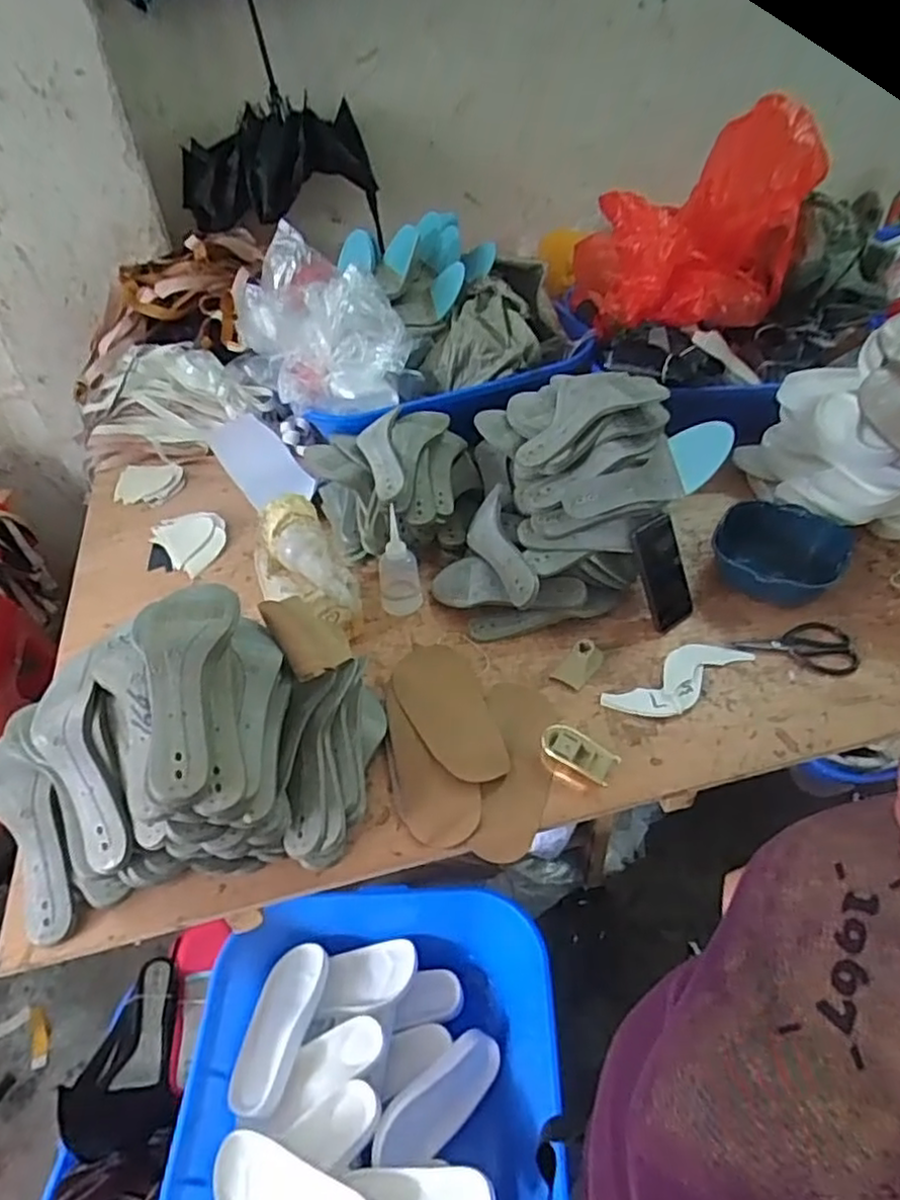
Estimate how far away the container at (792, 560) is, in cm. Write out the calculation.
Opposite edges: (712, 544), (854, 544)
True size ~ 22.4 cm
Size in pixels = 854 - 712 = 142 px
Focal length ~ 680 px
Depth = focal length * true size / size in pixels = 680 * 22.4 / 142 = 107.3 cm
